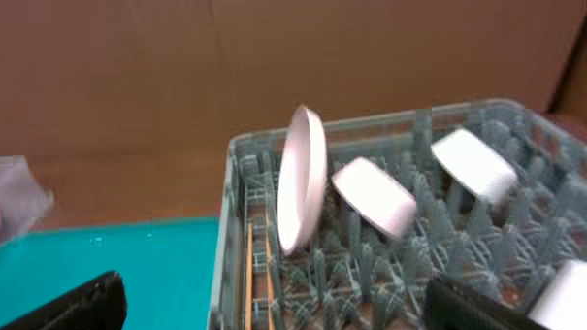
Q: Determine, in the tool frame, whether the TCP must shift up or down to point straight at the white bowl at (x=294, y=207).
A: down
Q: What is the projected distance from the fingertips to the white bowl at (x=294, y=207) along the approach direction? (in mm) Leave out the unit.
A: 310
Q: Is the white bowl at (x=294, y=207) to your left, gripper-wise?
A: no
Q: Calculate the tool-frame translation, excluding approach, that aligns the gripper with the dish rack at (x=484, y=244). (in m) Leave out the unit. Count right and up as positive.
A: +0.277, -0.185
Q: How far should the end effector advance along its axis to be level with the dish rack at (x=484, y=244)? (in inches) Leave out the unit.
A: 10.5
